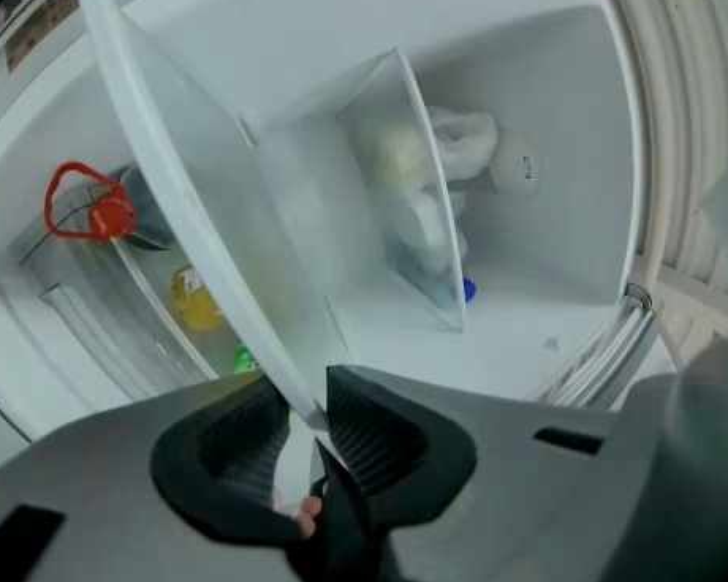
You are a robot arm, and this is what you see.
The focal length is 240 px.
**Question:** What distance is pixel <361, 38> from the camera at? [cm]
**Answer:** around 13.8 centimetres

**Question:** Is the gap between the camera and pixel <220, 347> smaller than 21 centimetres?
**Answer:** no

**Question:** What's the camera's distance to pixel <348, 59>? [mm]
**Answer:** around 171 millimetres

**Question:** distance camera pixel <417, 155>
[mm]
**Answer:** around 354 millimetres

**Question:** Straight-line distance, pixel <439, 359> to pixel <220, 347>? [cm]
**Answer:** around 34.2 centimetres

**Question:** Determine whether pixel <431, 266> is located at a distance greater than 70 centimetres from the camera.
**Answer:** no

